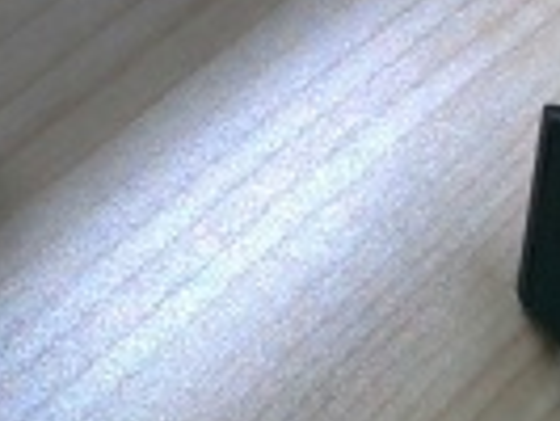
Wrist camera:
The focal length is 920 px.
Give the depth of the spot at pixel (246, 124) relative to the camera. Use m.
The spot at pixel (246, 124) appears at a camera distance of 0.151 m.
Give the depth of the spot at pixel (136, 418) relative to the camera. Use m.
The spot at pixel (136, 418) appears at a camera distance of 0.129 m.
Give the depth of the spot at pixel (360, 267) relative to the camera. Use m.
The spot at pixel (360, 267) appears at a camera distance of 0.143 m.
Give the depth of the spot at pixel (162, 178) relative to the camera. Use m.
The spot at pixel (162, 178) appears at a camera distance of 0.145 m.
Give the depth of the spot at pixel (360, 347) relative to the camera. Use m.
The spot at pixel (360, 347) appears at a camera distance of 0.138 m.
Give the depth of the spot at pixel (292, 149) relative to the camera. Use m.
The spot at pixel (292, 149) appears at a camera distance of 0.150 m.
